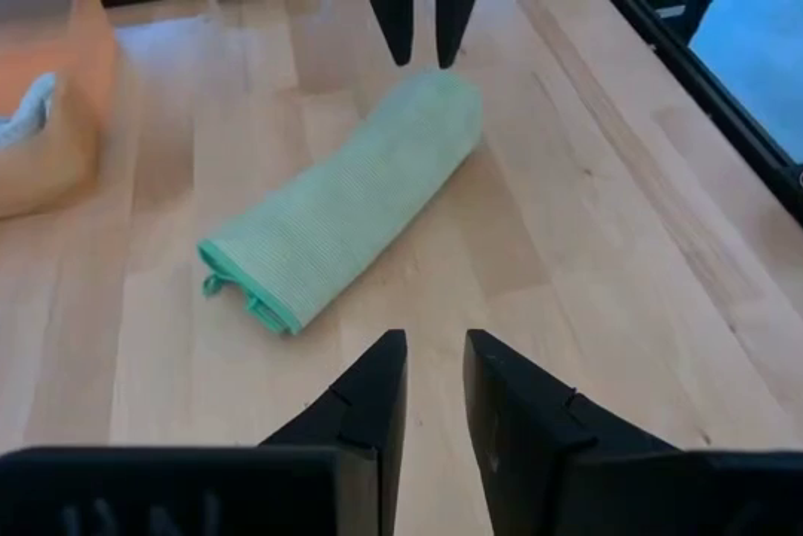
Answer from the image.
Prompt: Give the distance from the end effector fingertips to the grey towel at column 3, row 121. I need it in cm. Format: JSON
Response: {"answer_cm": 40.0}

